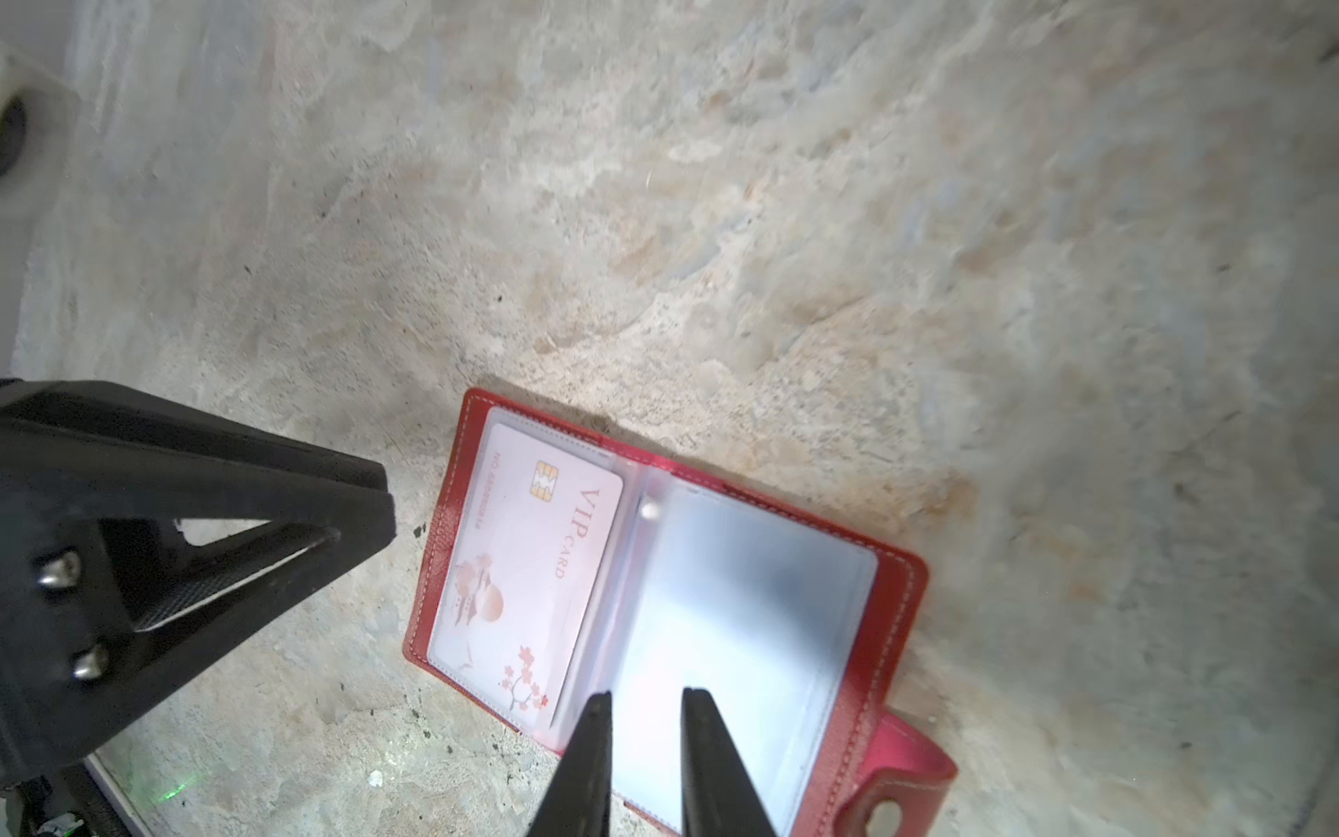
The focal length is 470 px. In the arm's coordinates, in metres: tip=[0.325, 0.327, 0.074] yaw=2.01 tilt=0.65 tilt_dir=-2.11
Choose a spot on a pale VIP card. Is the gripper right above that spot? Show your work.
Pale VIP card: at (536, 572)
Going straight down, the gripper lands at: (709, 637)
Error right in the image: about -0.062 m
Error up in the image: about 0.015 m
Image right, in the arm's axes = (cos(yaw), sin(yaw)) = (cos(2.01), sin(2.01)) = (-0.425, 0.905)
Image up, in the arm's axes = (-sin(yaw), cos(yaw)) = (-0.905, -0.425)
Move = error right * image right + error up * image up = -0.062 * (-0.425, 0.905) + 0.015 * (-0.905, -0.425) = (0.013, -0.062) m
New position = tip + move = (0.325, 0.327) + (0.013, -0.062) = (0.338, 0.265) m
Distance to move = sqrt(0.013^2 + (-0.062)^2) = 0.063 m
Lined up (within 0.02 m)? 0.063 >= 0.02, so no
